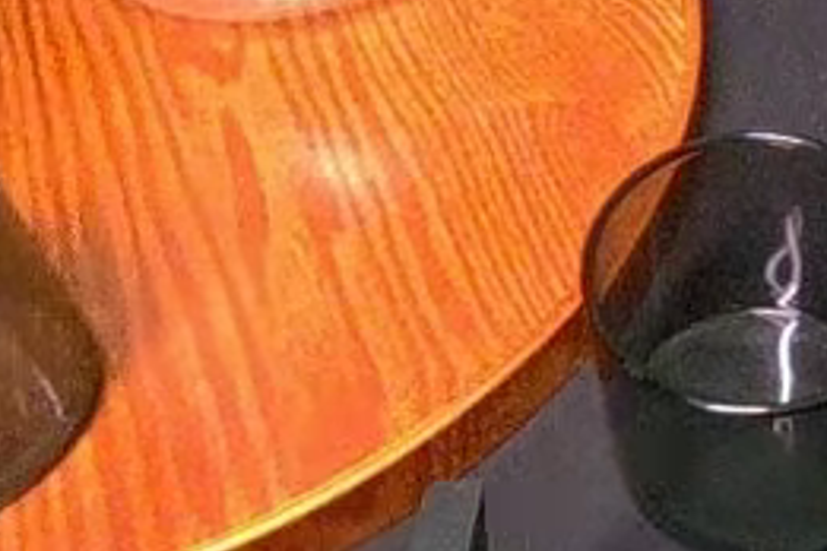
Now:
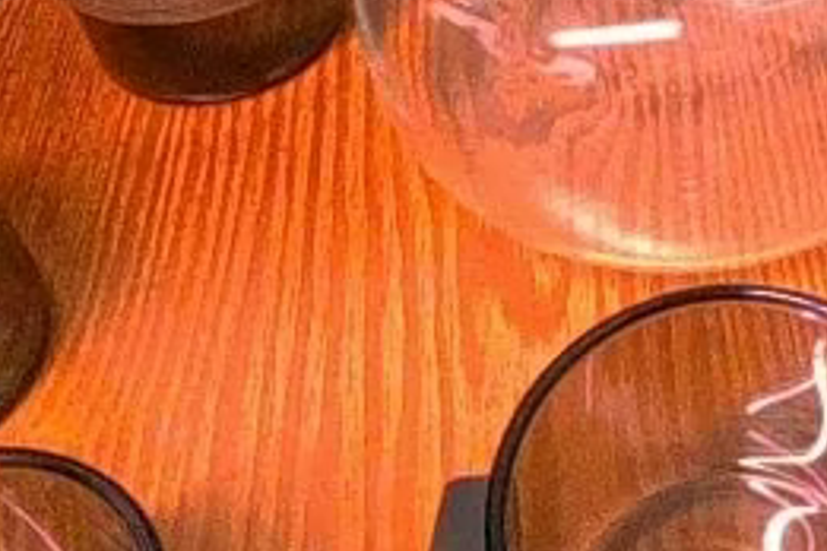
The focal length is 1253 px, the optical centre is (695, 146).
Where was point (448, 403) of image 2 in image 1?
[170, 131]
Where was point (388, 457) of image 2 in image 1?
[135, 171]
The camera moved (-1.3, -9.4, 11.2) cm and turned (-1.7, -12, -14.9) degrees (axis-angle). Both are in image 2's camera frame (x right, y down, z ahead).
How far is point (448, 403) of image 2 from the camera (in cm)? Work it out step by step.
Match in image 1: (170, 131)
Lens distortion: small
Without the rotation = (170, 131) rotated by (1.7, 12, 14.9) degrees = (478, 2)
Disparity in y = 2 - 403 = -401 px
Pixels from centre = 2 - 146 = -144 px
Depth = (focal length · move down - pixels from centre · move ahead) / disparity = (1253 · (-9.4) - (-144) · 11.2) / (-401) = (-11778.2 - (-1612.8)) / (-401) = -10165.4 / (-401) = 25.4 cm
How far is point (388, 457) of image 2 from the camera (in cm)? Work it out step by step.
Match in image 1: (135, 171)
Lens distortion: small
Without the rotation = (135, 171) rotated by (1.7, 12, 14.9) degrees = (440, 31)
Disparity in y = 31 - 457 = -426 px
Pixels from centre = 31 - 146 = -115 px
Depth = (focal length · move down - pixels from centre · move ahead) / disparity = (1253 · (-9.4) - (-115) · 11.2) / (-426) = (-11778.2 - (-1288)) / (-426) = -10490.2 / (-426) = 24.6 cm
